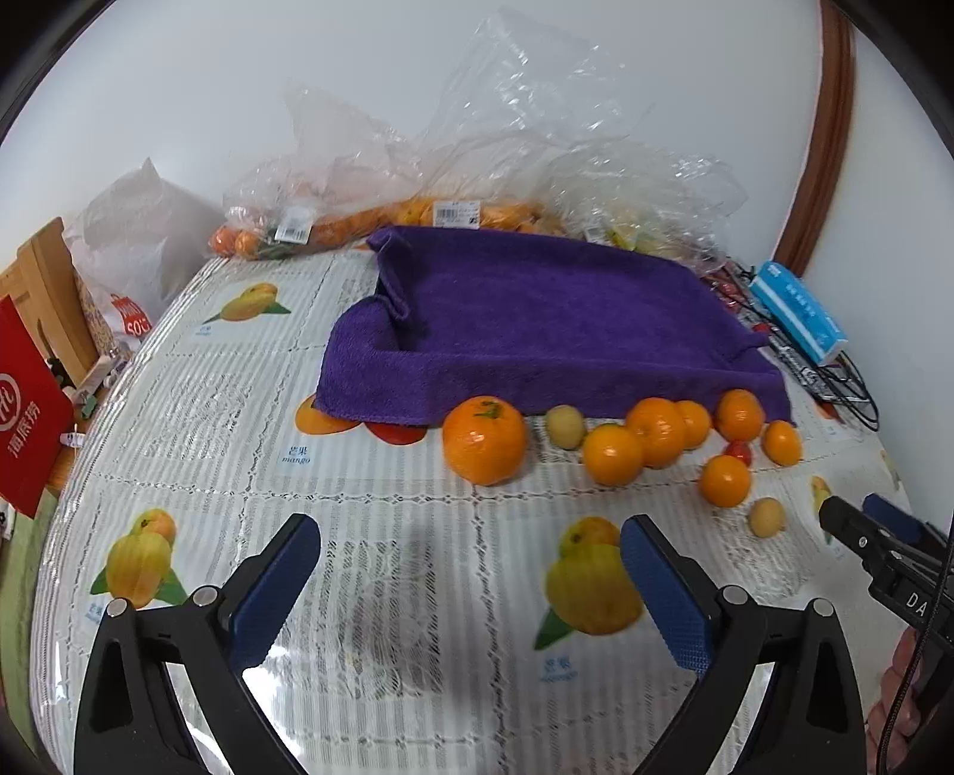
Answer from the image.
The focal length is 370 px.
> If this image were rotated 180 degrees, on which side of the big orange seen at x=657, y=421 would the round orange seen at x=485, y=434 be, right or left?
right
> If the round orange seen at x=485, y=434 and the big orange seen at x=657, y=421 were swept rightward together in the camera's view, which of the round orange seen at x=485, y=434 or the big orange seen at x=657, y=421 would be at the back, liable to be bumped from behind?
the round orange
